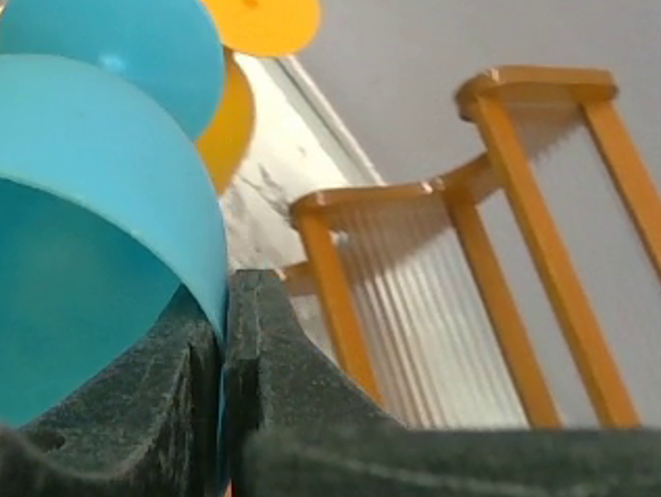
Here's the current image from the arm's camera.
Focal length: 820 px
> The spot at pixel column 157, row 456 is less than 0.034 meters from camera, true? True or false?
false
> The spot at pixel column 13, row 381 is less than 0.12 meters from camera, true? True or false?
false
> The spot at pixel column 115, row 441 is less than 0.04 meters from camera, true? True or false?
false
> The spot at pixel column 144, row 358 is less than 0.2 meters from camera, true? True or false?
true
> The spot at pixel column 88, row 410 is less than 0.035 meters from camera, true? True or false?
false
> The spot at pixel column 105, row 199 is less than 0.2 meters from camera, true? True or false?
true
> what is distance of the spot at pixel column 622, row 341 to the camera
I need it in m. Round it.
0.46 meters
